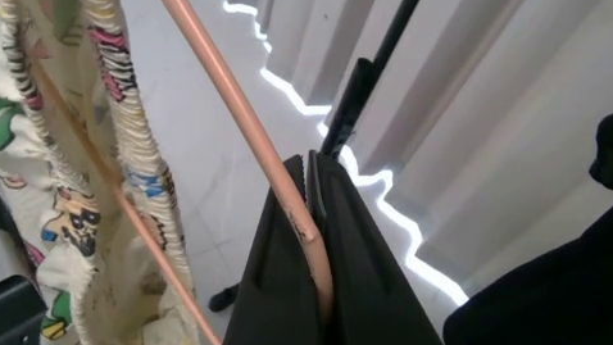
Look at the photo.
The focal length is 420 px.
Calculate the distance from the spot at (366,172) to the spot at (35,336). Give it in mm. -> 1263 mm
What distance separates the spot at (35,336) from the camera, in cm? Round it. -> 33 cm
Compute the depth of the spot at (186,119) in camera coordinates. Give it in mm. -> 1481 mm
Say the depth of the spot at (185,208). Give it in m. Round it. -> 1.27 m
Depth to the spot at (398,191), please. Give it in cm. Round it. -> 135 cm
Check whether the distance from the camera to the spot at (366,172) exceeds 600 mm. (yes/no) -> yes
